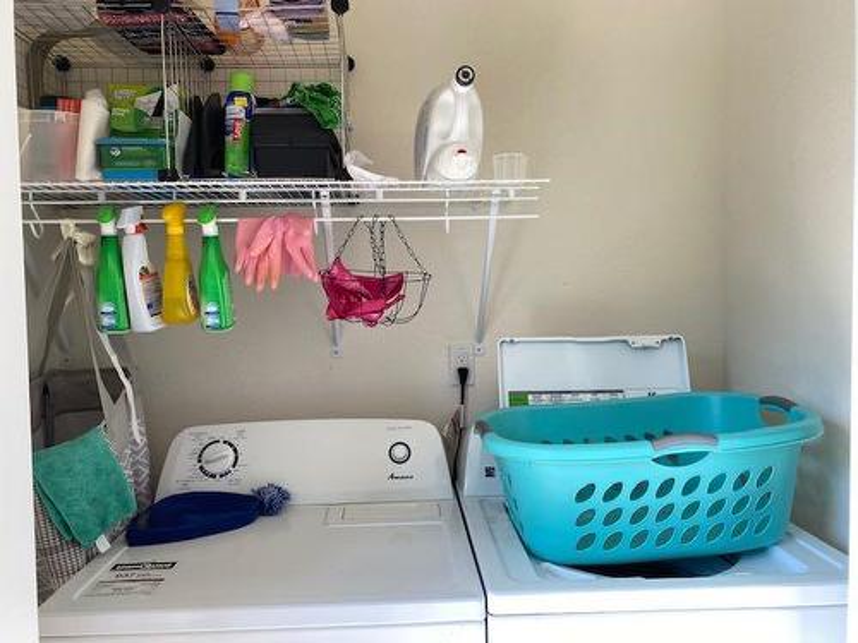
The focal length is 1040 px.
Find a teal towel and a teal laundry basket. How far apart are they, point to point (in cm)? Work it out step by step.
Teal towel: at (83, 487), depth ≈ 211.6 cm
Teal laundry basket: at (649, 475), depth ≈ 200.0 cm
Offset across the image ≈ 113.2 cm
Depth offset = 211.6 − 200.0 = 11.6 cm
Straight-line distance = √(offset across the image² + depth offset²) = √(113.2² + 11.6²) = 113.8 cm
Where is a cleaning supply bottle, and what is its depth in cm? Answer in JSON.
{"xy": [139, 275], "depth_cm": 220.7}
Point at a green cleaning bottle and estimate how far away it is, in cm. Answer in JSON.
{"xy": [213, 276], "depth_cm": 221.3}
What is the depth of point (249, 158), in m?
2.21
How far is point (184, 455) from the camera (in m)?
2.46
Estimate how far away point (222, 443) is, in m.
2.47
